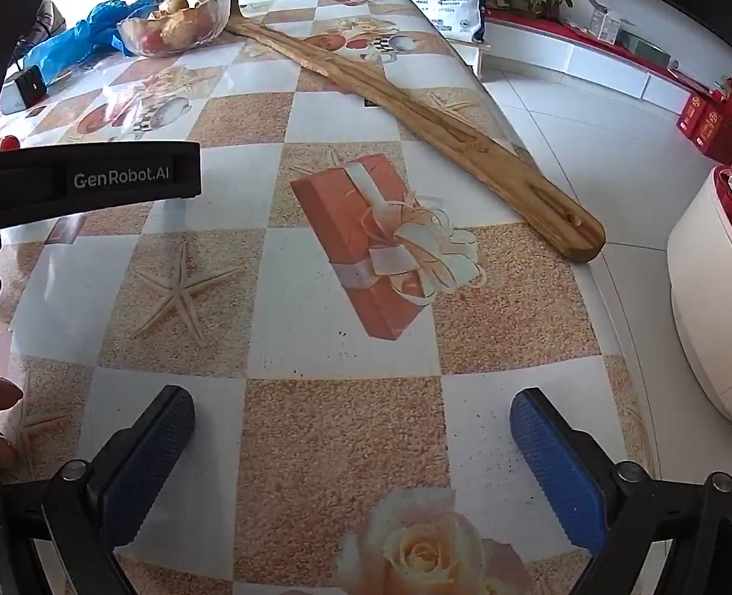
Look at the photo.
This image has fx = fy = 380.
depth from camera for point (x=601, y=209)
A: 1.011 metres B: 1.541 metres
A
What's the z-distance of point (x=315, y=264) from the camera?
A: 0.145 metres B: 0.082 metres
A
If you measured straight from point (x=421, y=577) to point (x=223, y=41) with a ruler, what would you get?
A: 0.425 metres B: 0.213 metres
A
which one is more distant point (x=374, y=298) or point (x=369, y=37)
A: point (x=374, y=298) B: point (x=369, y=37)
B
Give me the depth of point (x=223, y=41).
A: 0.183 metres B: 0.297 metres
B
How much farther away does point (x=88, y=374) sit than point (x=421, y=577)?
A: 0.038 metres B: 0.077 metres C: 0.054 metres D: 0.027 metres
D
How far is point (x=601, y=209) to point (x=369, y=37)?
A: 1.035 metres B: 0.511 metres
A
